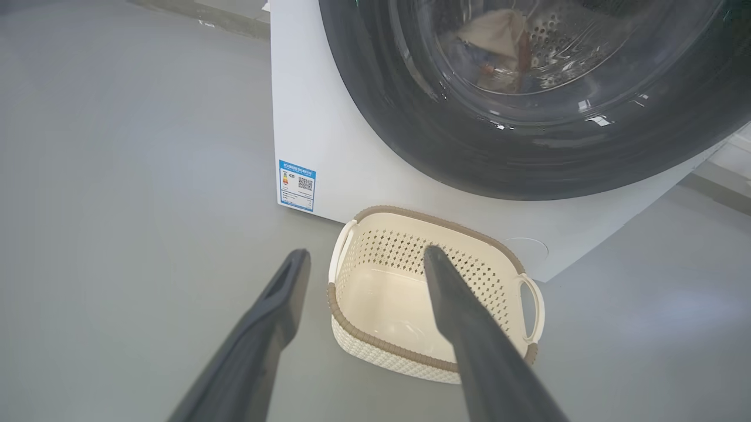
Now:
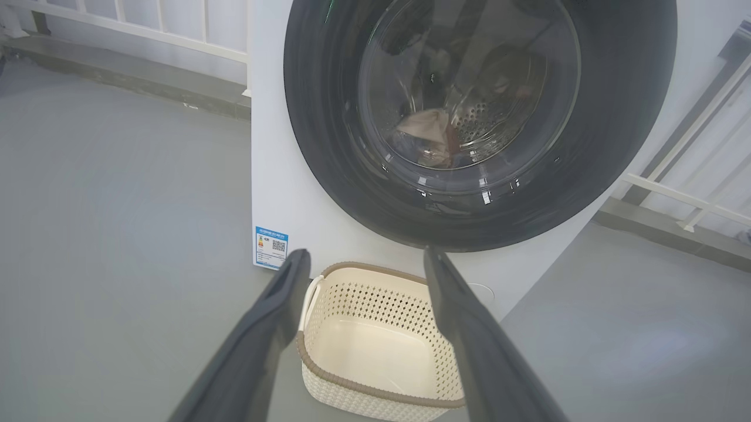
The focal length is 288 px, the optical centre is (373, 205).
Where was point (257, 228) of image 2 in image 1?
[281, 163]
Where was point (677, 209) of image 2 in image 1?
[748, 166]
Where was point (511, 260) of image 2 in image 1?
[581, 214]
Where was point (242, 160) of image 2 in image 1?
[263, 87]
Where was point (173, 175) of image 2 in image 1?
[190, 102]
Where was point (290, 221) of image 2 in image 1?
[319, 156]
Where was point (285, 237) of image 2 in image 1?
[313, 173]
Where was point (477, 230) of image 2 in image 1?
[554, 176]
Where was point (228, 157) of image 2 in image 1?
[248, 84]
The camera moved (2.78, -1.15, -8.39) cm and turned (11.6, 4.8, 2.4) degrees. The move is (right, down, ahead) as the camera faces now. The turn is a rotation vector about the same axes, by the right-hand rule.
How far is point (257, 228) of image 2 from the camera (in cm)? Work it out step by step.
In image 1: (281, 163)
Lens distortion: small
Without the rotation = (281, 163) rotated by (-11.6, -4.8, -2.4) degrees = (254, 226)
Parallax in x = 254 − 257 = -3 px, too small to triangulate
Estimated depth ≈ 55.3 cm
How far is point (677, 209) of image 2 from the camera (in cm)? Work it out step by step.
In image 1: (748, 166)
Lens distortion: too large to triangulate
Estimated depth ≈ 143.2 cm
